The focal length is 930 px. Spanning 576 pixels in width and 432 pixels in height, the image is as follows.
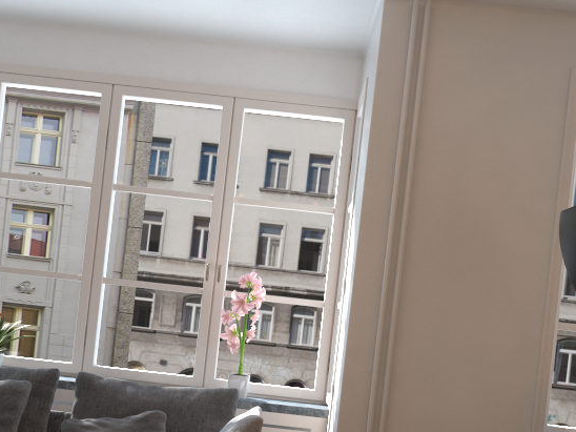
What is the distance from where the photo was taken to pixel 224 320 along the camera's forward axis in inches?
200

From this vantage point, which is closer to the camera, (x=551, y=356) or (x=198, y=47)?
(x=551, y=356)

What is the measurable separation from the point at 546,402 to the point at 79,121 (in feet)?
194

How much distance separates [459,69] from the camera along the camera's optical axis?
4404 mm

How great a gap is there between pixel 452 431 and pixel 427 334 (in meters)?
0.46

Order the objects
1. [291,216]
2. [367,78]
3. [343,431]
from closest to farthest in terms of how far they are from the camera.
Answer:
[343,431] → [367,78] → [291,216]

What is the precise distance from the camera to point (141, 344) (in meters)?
59.5

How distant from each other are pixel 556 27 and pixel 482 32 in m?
0.34

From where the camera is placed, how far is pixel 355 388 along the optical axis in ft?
13.9

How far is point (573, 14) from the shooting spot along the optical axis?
4426 mm

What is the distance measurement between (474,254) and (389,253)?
0.40 meters

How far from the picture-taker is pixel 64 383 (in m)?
4.83

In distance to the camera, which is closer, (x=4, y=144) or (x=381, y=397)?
(x=381, y=397)

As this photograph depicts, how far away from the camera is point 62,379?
15.9ft

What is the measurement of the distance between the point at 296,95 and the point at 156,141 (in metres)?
57.1

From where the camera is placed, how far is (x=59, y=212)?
198ft

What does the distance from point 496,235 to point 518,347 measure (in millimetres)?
522

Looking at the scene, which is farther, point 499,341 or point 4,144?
point 4,144

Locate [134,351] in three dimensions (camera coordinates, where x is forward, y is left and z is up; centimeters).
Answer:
(5947, 999, -877)

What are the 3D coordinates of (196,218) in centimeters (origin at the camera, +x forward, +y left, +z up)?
(6058, 597, -17)

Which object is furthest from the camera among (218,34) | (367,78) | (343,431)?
(218,34)

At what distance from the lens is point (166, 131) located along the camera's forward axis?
6163 cm

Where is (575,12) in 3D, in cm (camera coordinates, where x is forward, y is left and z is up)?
(440, -131, 92)
